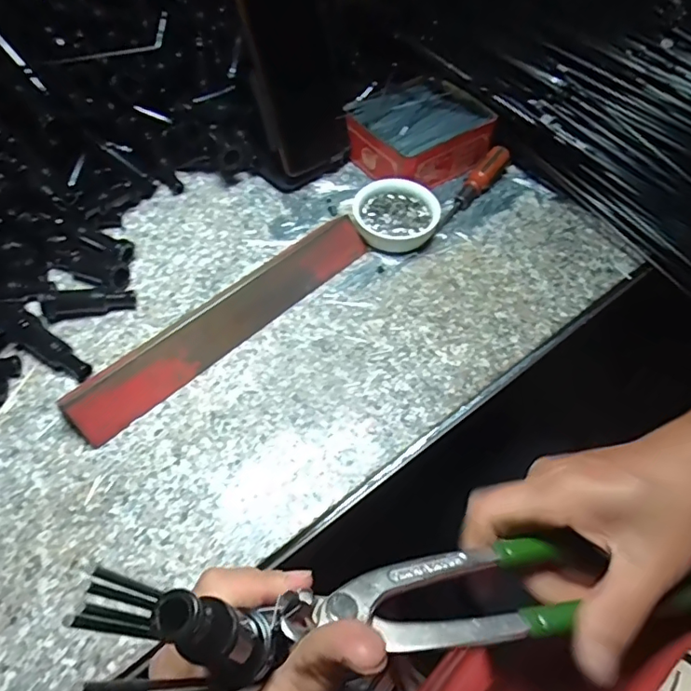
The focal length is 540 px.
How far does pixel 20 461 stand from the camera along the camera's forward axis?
1.130ft

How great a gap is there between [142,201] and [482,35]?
0.344 m

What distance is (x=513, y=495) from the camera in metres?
0.253

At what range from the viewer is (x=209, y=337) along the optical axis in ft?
1.263

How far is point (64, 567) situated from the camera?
30.8 centimetres

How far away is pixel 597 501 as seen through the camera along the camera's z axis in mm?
240

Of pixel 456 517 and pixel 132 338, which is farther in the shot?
pixel 456 517

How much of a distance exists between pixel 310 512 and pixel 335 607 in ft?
0.389

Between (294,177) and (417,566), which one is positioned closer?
(417,566)

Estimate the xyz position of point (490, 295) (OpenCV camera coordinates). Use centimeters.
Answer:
(11.9, -4.1, 44.1)

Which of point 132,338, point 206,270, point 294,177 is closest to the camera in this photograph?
point 132,338

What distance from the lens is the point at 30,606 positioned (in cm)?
29.6

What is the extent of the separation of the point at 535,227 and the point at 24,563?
1.520ft

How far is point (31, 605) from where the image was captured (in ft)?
0.971

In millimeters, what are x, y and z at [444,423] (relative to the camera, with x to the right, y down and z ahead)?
(69, 54, 373)

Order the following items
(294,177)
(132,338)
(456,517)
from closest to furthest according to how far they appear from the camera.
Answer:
(132,338)
(294,177)
(456,517)

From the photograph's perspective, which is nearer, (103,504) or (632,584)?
(632,584)

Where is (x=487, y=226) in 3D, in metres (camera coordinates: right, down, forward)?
(0.129, -0.108, 0.488)

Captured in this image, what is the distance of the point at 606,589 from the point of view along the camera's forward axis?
225mm

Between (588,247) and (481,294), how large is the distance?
119mm

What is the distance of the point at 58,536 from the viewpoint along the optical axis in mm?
318

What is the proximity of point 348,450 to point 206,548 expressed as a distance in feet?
0.345

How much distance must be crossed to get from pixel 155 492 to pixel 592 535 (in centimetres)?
24.9
